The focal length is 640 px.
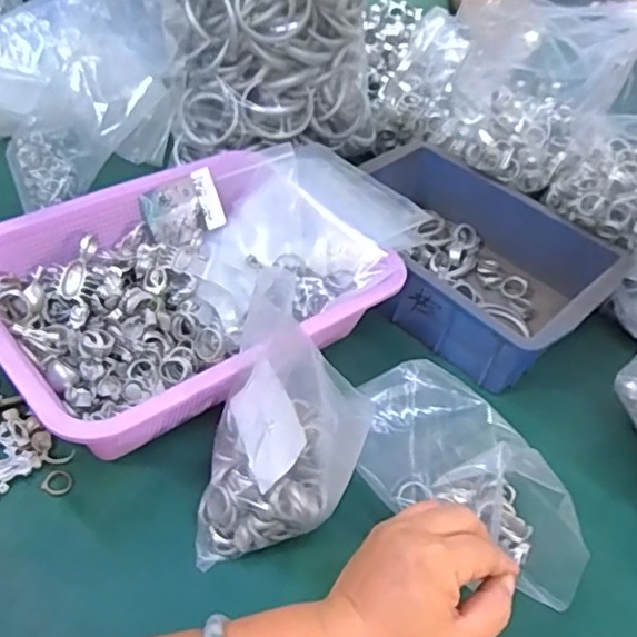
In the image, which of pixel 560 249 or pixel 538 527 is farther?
pixel 560 249

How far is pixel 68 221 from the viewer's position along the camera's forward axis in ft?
1.680

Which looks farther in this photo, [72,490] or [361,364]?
[361,364]

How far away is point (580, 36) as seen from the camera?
654 mm

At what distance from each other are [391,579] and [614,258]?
1.328 ft

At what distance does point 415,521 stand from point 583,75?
0.527 metres

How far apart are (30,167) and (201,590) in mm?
474

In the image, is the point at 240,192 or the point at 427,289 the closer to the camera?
the point at 427,289

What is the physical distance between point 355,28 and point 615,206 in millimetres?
292

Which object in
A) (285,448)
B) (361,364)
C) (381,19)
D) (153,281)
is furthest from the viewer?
(381,19)

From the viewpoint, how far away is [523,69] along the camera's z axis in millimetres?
720

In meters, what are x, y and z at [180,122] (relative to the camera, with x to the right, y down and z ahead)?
(-0.145, -0.200, 0.665)

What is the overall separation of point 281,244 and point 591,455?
1.003 feet

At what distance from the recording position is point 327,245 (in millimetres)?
550

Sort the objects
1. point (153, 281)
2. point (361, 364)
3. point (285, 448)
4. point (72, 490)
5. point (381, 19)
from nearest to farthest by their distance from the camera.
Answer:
1. point (285, 448)
2. point (72, 490)
3. point (153, 281)
4. point (361, 364)
5. point (381, 19)

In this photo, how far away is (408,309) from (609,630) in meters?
0.279

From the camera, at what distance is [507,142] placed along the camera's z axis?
0.658m

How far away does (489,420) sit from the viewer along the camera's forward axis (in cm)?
44.1

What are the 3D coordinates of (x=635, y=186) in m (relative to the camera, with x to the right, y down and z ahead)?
(0.276, -0.114, 0.593)

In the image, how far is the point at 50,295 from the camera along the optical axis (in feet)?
1.608

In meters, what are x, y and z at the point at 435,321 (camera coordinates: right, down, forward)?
(0.097, 0.005, 0.551)

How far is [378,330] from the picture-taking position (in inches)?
23.00

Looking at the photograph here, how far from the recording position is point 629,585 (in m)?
0.436
